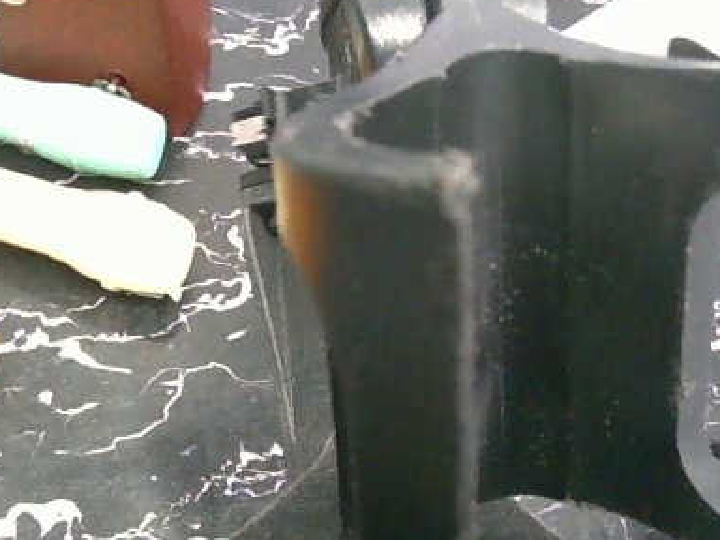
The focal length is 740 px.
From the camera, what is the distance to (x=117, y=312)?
15.08 inches

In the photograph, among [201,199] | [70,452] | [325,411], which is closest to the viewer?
[325,411]

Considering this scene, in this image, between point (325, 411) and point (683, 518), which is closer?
point (683, 518)

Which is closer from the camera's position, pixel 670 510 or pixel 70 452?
pixel 670 510

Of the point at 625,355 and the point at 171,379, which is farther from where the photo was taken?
the point at 171,379

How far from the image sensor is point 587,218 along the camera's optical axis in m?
0.09

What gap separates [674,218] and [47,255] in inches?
14.44

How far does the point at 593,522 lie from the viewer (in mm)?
384

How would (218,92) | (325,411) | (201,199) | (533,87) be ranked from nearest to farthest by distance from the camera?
(533,87) < (325,411) < (201,199) < (218,92)

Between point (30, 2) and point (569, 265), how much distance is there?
0.38 metres

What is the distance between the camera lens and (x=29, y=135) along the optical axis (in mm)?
396

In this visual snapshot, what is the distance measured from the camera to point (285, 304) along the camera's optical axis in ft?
0.68

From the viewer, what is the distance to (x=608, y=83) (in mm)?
79

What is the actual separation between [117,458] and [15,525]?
1.94 inches

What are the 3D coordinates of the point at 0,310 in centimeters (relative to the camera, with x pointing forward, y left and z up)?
(36.9, 17.5, -2.0)

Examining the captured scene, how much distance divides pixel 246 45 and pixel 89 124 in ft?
0.51

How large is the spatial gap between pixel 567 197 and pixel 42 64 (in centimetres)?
39.4

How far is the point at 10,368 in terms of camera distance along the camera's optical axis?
354 mm

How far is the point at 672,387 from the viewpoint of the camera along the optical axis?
8.9 centimetres

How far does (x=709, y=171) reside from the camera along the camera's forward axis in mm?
76

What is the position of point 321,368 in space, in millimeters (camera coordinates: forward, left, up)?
(206, 11, -28)

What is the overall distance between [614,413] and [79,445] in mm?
302

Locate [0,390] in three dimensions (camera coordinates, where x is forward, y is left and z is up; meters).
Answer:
(0.347, 0.166, -0.056)
